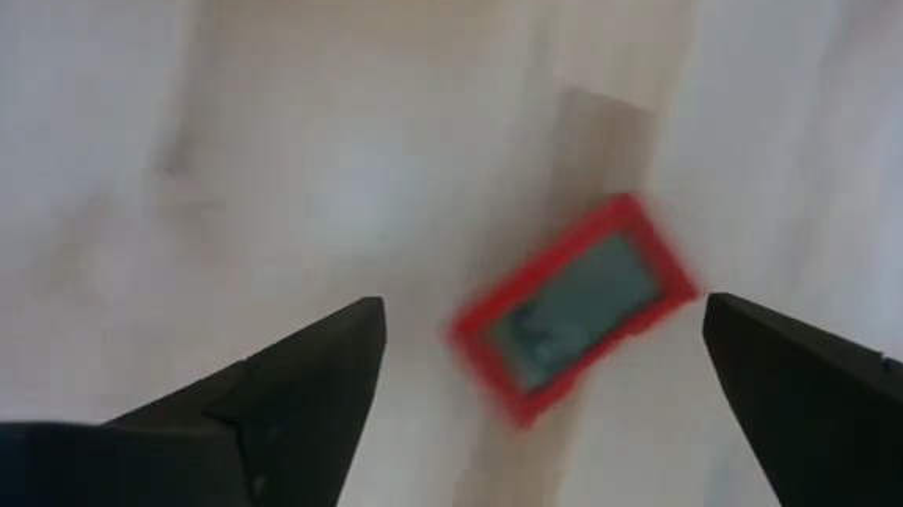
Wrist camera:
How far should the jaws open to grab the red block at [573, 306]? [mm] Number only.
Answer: 36
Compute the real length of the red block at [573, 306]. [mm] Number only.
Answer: 67
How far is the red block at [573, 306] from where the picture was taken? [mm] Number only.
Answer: 148
